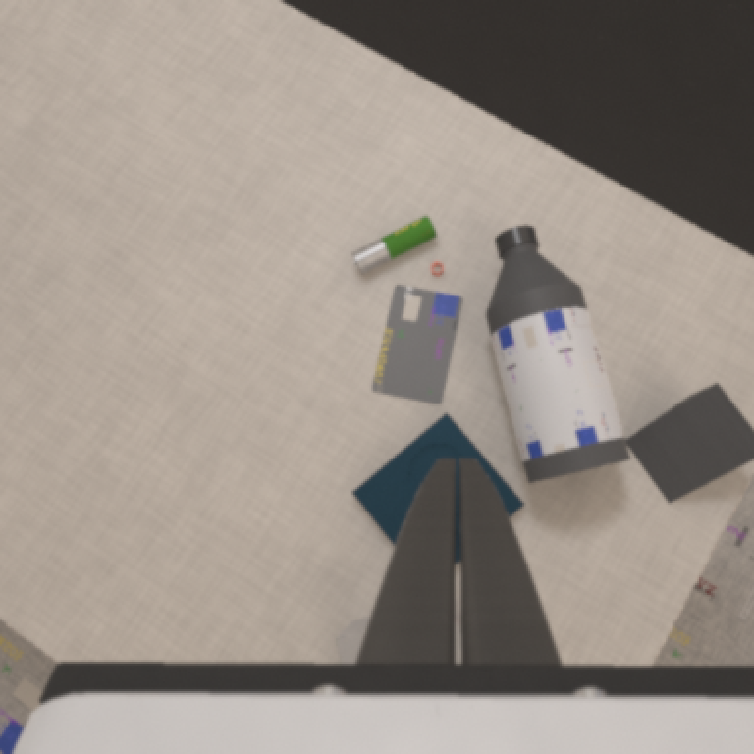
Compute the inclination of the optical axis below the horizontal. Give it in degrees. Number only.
77
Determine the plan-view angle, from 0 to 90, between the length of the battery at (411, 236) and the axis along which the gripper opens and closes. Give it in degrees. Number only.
28
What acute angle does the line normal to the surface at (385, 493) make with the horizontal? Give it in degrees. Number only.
90
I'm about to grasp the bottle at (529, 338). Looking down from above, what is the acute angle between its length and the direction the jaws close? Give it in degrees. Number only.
77
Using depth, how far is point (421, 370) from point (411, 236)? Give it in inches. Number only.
4
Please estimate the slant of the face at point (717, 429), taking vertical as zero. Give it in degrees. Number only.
50
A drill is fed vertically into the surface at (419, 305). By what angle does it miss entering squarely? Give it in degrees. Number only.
0
